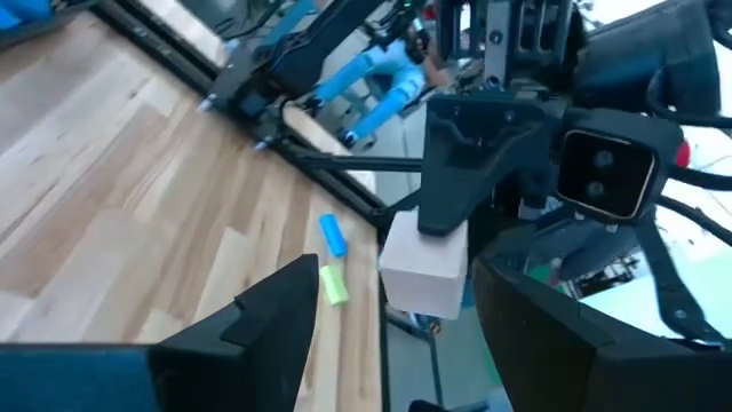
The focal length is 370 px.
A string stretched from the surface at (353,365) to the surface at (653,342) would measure 54.3 centimeters.
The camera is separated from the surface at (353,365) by 55.6 centimeters.
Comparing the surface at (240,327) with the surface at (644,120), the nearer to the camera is the surface at (240,327).
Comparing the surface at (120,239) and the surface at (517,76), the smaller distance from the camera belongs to the surface at (517,76).
